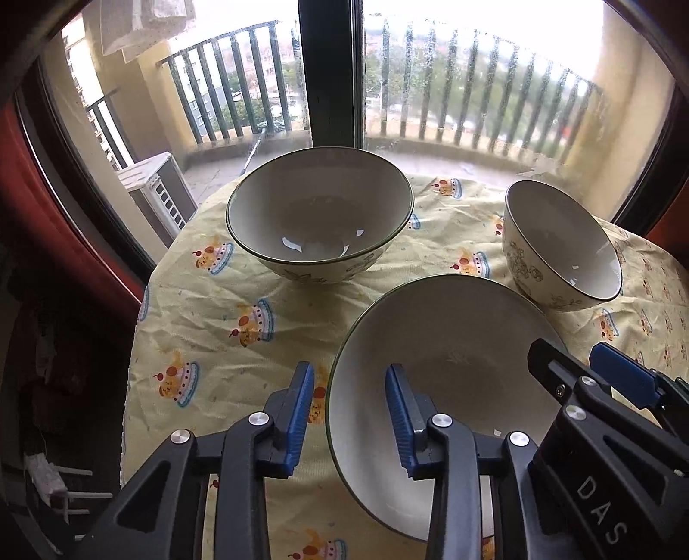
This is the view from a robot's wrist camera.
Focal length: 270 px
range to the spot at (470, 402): 0.131m
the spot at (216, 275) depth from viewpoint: 0.210m
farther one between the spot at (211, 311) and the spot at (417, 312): the spot at (211, 311)
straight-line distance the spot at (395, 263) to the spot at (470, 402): 0.126m
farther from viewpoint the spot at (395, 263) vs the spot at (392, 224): the spot at (395, 263)
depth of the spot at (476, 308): 0.127m
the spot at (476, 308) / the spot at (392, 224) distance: 0.076m
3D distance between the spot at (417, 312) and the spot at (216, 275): 0.172m
